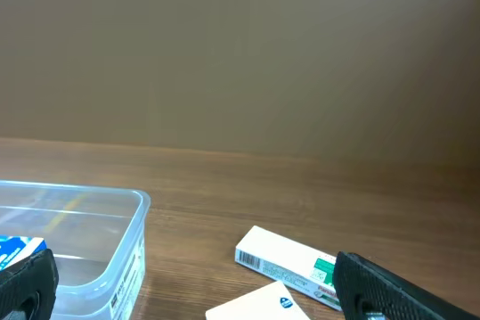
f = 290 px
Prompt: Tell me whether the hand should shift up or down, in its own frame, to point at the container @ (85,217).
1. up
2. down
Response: 2. down

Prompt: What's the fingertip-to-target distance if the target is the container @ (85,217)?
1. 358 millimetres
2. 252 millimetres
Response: 2. 252 millimetres

